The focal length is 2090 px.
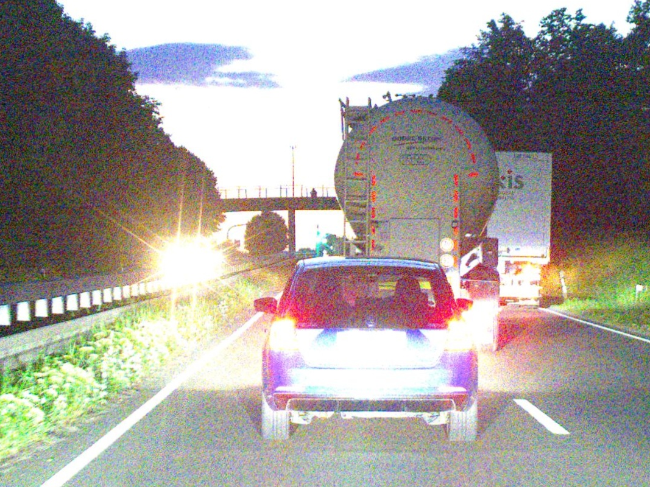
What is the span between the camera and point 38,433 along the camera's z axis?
15250 mm

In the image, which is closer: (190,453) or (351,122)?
(190,453)

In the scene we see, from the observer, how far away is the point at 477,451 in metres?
15.5

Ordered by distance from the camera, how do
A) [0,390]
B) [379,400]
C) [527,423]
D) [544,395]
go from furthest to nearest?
[544,395] → [527,423] → [0,390] → [379,400]

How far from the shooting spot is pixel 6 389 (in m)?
14.7

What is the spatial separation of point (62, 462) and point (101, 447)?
3.88 ft

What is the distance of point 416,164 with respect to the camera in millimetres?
30280

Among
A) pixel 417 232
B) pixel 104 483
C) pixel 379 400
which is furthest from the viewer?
pixel 417 232

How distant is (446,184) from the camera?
30.2 metres

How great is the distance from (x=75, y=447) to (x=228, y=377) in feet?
28.7

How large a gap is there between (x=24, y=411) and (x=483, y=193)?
52.7 feet

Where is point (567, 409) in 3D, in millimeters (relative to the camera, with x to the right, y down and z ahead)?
(2329, 1581, 20003)

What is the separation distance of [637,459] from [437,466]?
1.61 meters

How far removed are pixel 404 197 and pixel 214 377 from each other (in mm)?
6683

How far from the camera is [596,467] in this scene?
48.2 ft

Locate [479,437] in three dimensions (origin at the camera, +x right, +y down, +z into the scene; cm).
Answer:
(114, 143, 1542)

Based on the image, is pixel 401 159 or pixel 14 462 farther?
pixel 401 159

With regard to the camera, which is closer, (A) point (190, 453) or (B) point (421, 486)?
(B) point (421, 486)

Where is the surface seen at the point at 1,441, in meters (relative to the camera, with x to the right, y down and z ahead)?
(-2.13, 1.29, 13.73)

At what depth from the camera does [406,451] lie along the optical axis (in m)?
15.6

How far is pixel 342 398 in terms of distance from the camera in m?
14.9

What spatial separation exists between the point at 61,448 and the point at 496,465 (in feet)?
10.8

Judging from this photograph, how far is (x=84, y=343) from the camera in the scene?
2168 cm
